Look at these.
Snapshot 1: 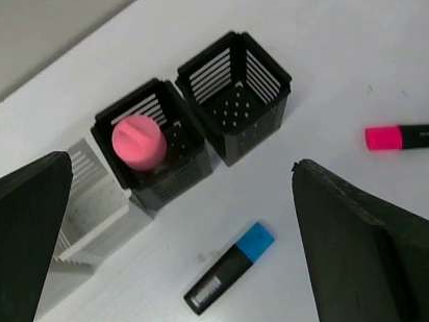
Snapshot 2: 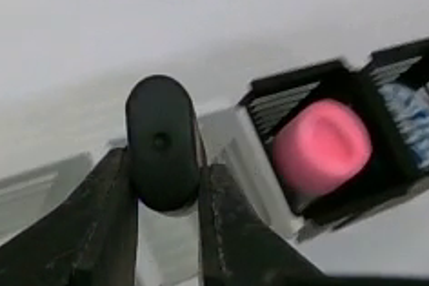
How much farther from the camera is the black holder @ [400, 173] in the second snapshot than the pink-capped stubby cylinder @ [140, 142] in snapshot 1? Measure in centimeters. 6.3 centimeters
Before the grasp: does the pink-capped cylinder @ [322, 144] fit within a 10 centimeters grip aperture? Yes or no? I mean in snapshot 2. Yes
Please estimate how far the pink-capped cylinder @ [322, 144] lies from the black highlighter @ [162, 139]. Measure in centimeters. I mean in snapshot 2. 24.2 centimeters
